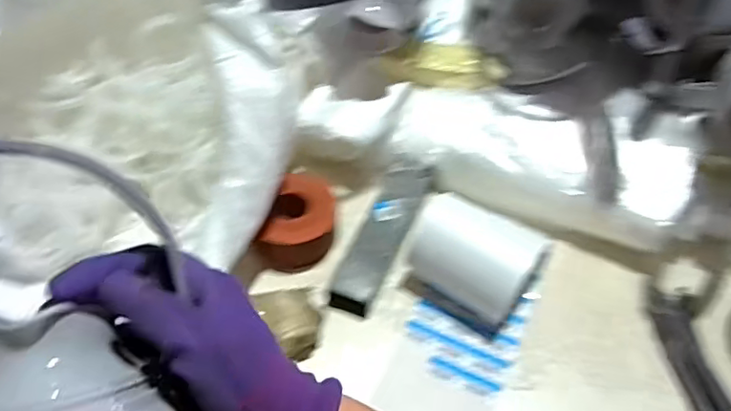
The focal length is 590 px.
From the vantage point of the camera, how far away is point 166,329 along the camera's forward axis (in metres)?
0.30

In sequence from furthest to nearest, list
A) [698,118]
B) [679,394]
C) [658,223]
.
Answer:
1. [698,118]
2. [658,223]
3. [679,394]

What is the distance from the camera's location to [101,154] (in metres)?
0.61

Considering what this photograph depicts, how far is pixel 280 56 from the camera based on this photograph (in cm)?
57.0

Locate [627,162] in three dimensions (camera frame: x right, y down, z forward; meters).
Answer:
(0.279, -0.046, 0.627)

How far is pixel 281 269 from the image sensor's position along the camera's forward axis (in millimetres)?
622

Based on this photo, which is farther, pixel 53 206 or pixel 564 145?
pixel 564 145

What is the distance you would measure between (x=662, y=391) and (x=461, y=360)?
190 millimetres

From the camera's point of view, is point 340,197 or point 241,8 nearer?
point 241,8

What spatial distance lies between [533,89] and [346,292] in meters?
0.32

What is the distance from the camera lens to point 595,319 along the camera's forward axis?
604mm

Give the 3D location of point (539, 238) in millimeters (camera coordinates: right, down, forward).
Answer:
(171, 32, 578)

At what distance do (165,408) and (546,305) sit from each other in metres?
0.41

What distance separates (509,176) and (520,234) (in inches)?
3.81

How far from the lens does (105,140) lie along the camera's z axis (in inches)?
24.08

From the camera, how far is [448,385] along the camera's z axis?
551 millimetres

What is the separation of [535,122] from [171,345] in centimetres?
48.9

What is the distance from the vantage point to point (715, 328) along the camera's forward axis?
608 mm

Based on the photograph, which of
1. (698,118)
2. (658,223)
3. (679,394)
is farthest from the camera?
(698,118)

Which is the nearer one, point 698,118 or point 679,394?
point 679,394

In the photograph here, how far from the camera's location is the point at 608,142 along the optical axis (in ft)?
2.09

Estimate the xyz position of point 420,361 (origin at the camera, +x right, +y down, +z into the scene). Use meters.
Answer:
(0.053, 0.150, 0.568)
